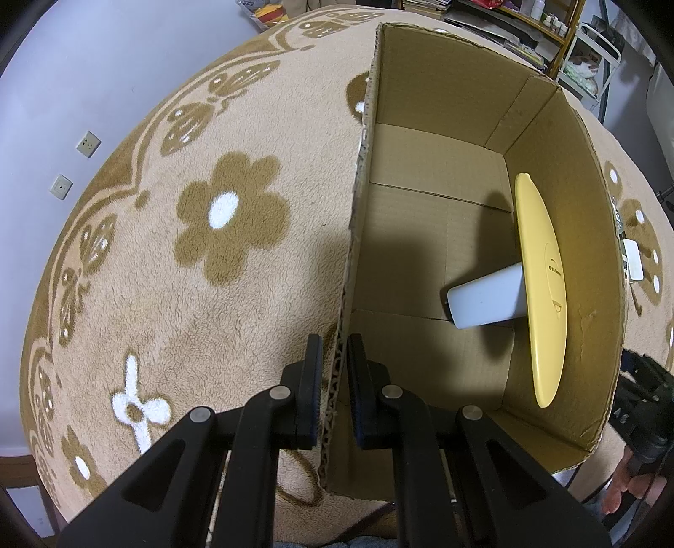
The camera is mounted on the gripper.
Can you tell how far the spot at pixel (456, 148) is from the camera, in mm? around 202 millimeters
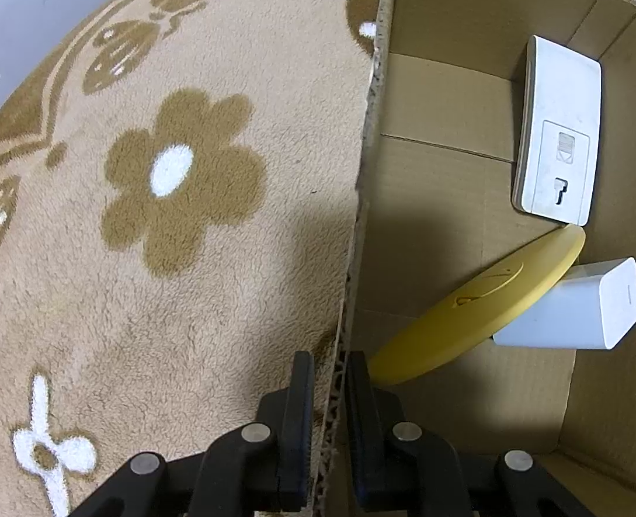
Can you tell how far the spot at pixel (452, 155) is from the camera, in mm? around 192 millimeters
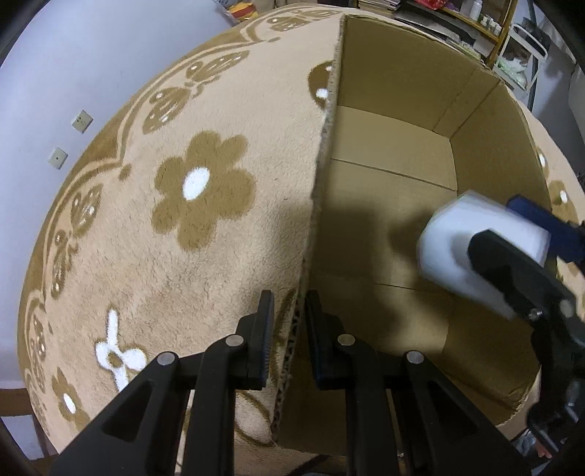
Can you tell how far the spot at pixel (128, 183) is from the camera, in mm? around 216 millimeters
